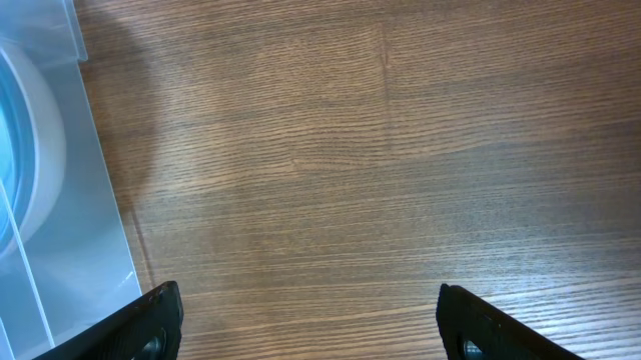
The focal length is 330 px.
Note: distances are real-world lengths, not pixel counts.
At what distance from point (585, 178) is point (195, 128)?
29.8 cm

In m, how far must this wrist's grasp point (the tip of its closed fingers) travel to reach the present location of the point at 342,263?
0.169

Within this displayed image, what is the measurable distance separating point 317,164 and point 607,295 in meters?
0.251

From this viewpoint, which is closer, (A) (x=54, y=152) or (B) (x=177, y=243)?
(A) (x=54, y=152)

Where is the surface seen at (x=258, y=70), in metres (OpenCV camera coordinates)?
(-0.044, -0.081, 0.242)

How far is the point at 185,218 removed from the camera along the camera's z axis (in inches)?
10.21

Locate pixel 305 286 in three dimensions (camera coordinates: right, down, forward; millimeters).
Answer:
(-9, 87, 263)

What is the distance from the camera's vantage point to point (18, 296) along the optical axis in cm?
27.4

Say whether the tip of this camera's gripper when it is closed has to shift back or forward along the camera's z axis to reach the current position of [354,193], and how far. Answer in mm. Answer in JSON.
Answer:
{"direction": "forward", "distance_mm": 157}

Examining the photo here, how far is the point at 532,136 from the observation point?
24.0 centimetres

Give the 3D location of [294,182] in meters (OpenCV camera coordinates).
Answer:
(-0.017, 0.003, 0.252)

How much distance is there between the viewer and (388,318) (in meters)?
0.264

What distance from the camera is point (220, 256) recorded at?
0.262m

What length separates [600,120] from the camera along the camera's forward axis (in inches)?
9.32

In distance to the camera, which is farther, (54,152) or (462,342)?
(54,152)

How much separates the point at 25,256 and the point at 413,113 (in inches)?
13.13

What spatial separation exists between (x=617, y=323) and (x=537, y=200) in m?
0.122

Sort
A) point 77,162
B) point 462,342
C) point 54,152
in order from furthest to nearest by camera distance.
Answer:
point 77,162 → point 54,152 → point 462,342

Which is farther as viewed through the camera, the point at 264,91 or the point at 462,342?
the point at 264,91

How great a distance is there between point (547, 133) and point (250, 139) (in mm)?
222

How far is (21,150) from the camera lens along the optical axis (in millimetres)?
193

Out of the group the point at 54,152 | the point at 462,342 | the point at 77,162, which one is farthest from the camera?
the point at 77,162

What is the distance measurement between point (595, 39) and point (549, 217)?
13.2 cm

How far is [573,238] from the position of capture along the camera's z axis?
249mm

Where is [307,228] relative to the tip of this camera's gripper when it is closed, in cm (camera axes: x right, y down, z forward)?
(-0.7, 0.4, 16.2)

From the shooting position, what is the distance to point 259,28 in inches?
9.36

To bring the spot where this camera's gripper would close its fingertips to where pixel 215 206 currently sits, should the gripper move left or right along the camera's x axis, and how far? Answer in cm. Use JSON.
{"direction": "left", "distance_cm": 8.0}
